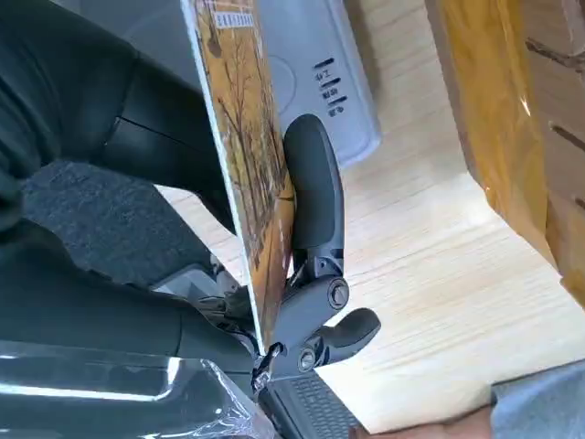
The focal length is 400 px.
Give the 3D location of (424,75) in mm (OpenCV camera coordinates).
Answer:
(62, -68, 184)

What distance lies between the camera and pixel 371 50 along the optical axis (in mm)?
174

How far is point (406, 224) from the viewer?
242mm

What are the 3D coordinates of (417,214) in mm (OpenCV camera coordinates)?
(75, -3, 238)

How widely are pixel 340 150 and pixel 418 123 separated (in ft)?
0.173

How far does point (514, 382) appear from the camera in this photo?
16.60 inches

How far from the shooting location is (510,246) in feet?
0.893

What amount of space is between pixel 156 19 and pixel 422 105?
126 millimetres

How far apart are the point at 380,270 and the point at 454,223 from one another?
2.22 inches

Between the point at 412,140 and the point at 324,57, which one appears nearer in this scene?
the point at 324,57

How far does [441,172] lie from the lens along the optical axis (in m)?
0.221

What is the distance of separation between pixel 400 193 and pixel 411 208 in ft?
0.047

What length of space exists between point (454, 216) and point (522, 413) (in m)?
0.318

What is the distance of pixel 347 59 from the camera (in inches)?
5.92

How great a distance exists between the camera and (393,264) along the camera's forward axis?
10.41 inches

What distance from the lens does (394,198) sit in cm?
22.7

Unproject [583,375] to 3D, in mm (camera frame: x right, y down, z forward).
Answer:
(317, 170, 421)

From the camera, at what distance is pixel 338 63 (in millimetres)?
151

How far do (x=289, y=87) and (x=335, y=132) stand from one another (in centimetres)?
2.8
